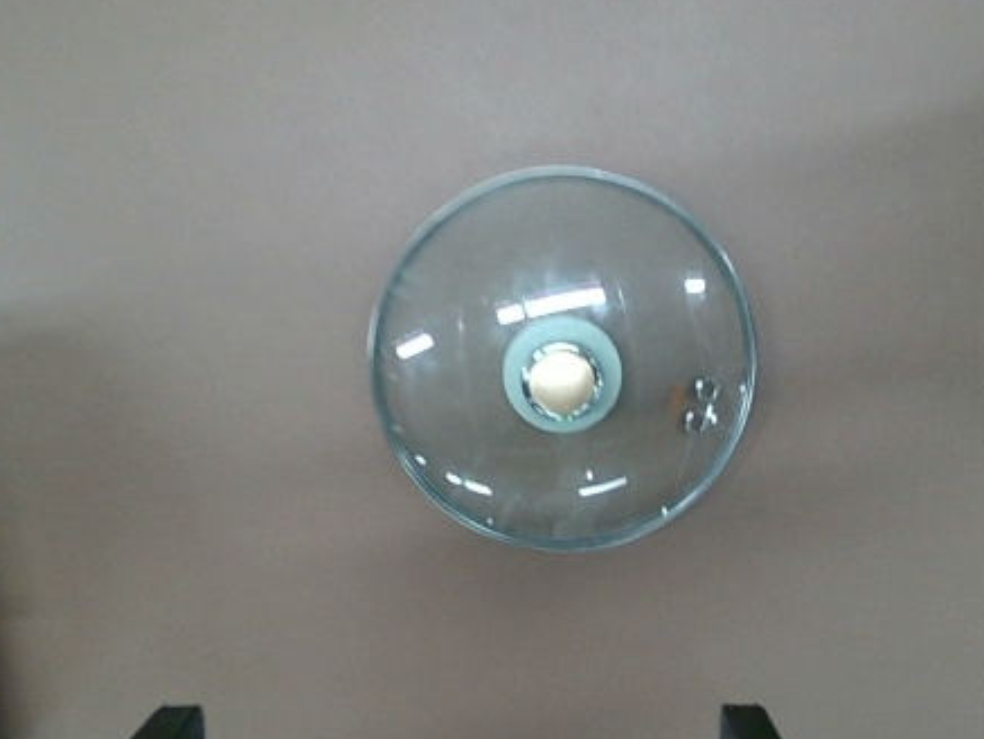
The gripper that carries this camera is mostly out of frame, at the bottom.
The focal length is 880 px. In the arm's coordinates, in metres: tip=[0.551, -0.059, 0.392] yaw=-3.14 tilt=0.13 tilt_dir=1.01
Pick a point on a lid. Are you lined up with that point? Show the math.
Lid: pixel (561, 339)
Where the gripper would land: (544, 387)
Error right in the picture: about 0.010 m
Error up in the picture: about 0.024 m
Picture right, in the arm's axes = (cos(yaw), sin(yaw)) = (cos(-3.14), sin(-3.14)) = (-1.000, -0.002)
Picture up, in the arm's axes = (-sin(yaw), cos(yaw)) = (0.002, -1.000)
Move = error right * picture right + error up * picture up = 0.010 * (-1.000, -0.002) + 0.024 * (0.002, -1.000) = (-0.010, -0.024) m
Target = tip + move = (0.551, -0.059) + (-0.010, -0.024) = (0.541, -0.083) m
Length of the move = sqrt((-0.010)^2 + (-0.024)^2) = 0.026 m
Lined up (within 0.02 m)? 0.026 >= 0.02, so no
